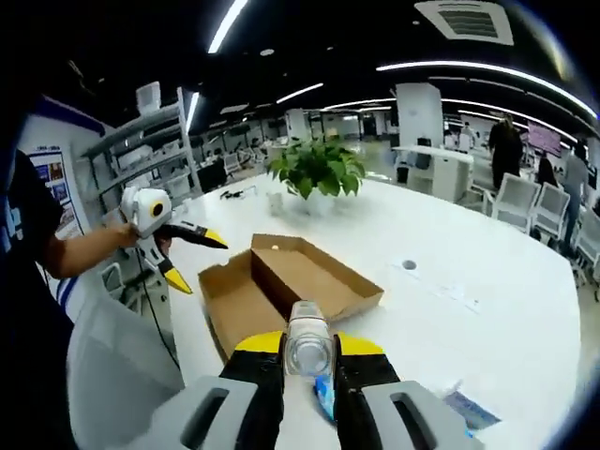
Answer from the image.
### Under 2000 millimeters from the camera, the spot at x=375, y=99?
No

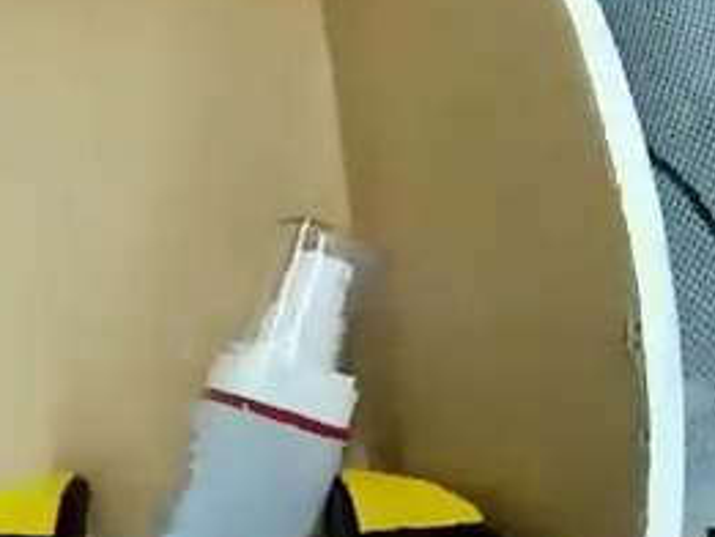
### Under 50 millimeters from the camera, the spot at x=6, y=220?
No

